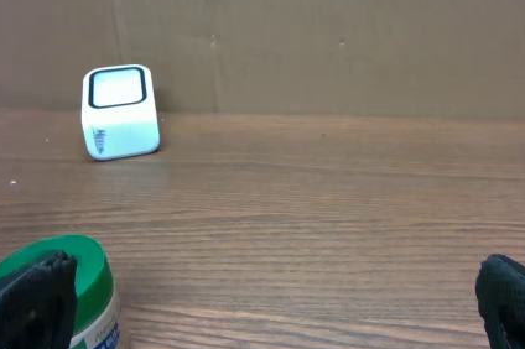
Q: Left or right of the claw is the jar?
A: left
Q: Still short of the jar after the jaws advance 0.2 meters straight ahead? Return a boolean.
A: false
